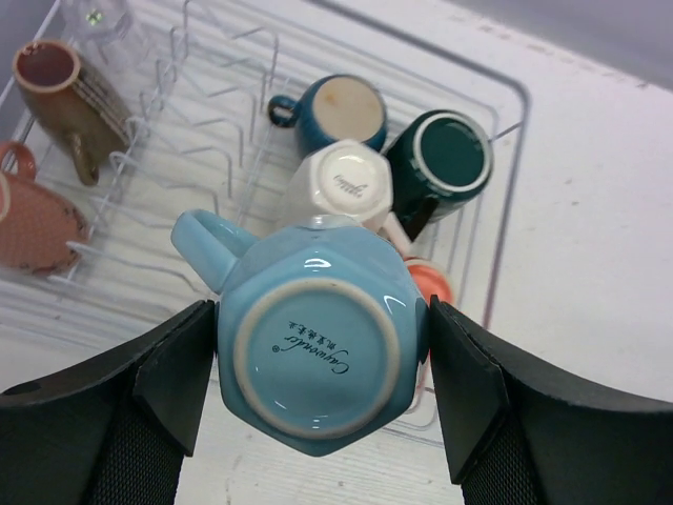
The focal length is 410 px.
what depth is point 251,161 at
40.7 cm
Which lies at a shorter distance from the camera: point 613,204 or point 302,356?
point 302,356
What's the camera depth reading for point 331,267?
11.4 cm
Depth order question: does point 529,123 come after point 100,106 going away from the camera?
yes
Tell me how far into the scene point 422,152 sits, measured from the camera.
32.7 cm
what's the real distance point 331,267 to point 422,152
23.9 cm
